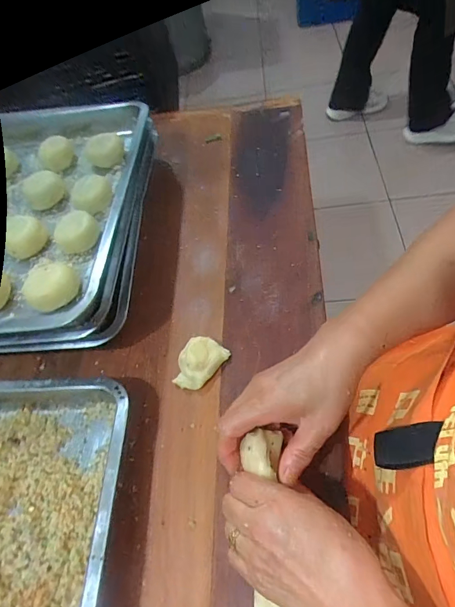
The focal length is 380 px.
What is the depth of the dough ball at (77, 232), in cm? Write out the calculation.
Edges: (53, 232), (100, 232)
Actual size ≈ 5.7 cm
Size in the image = 100 - 53 = 47 px
Distance = focal length × actual size / size in the image = 380 × 5.7 / 47 = 46.1 cm
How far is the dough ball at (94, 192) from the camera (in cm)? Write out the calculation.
Edges: (70, 195), (112, 195)
Actual size ≈ 5.6 cm
Size in the image = 112 - 70 = 42 px
Distance = focal length × actual size / size in the image = 380 × 5.6 / 42 = 50.7 cm
